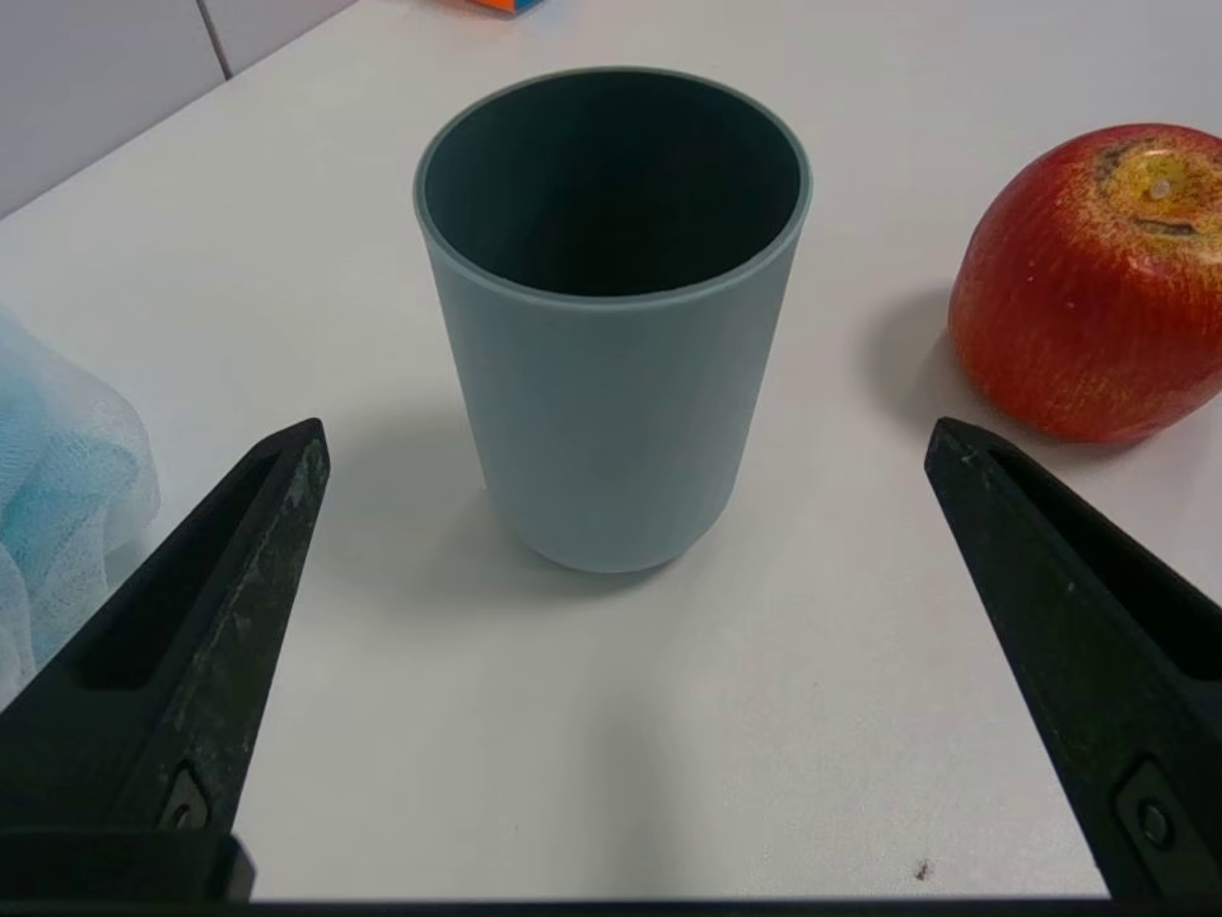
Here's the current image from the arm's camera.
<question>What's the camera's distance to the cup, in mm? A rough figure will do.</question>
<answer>~130 mm.</answer>
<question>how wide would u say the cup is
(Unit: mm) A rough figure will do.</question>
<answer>~65 mm.</answer>
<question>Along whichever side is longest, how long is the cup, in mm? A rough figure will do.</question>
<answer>~106 mm.</answer>
